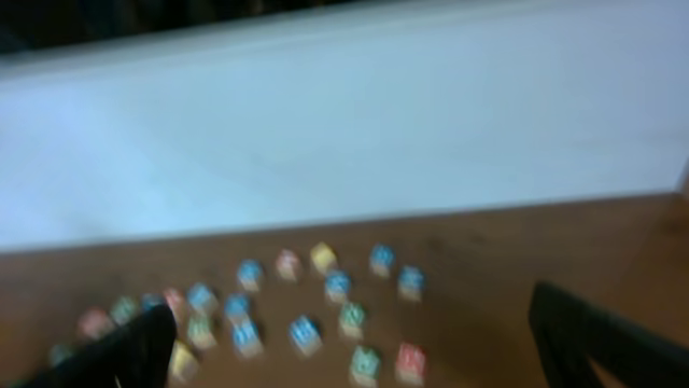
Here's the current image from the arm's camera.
Can you tell how far the spot at x=388, y=125 is from the camera? Use a full sentence.
Seen from the camera, the spot at x=388, y=125 lies at a depth of 59.0 cm.

Could you estimate how far the spot at x=599, y=54 is from the camera? Use a full sentence.
The range from the camera to the spot at x=599, y=54 is 51.9 cm.

the camera and the spot at x=362, y=310 more than 25 cm apart? Return a boolean.
true

